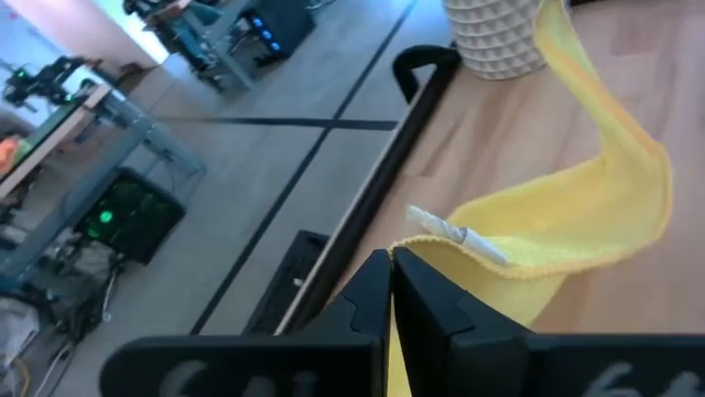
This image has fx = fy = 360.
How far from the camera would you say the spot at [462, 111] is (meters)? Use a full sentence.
The spot at [462, 111] has a depth from the camera of 0.457 m.
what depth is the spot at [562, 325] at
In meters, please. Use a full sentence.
The spot at [562, 325] is at a depth of 0.268 m.
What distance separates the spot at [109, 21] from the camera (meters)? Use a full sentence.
Relative to the camera, the spot at [109, 21] sits at a depth of 3.742 m.
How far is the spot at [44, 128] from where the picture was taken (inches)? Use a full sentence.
Looking through the camera, the spot at [44, 128] is about 87.9 in away.
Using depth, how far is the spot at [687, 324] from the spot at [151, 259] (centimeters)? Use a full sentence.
The vector from the spot at [687, 324] to the spot at [151, 259] has a length of 269.4 cm.
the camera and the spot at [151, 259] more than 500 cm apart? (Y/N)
N
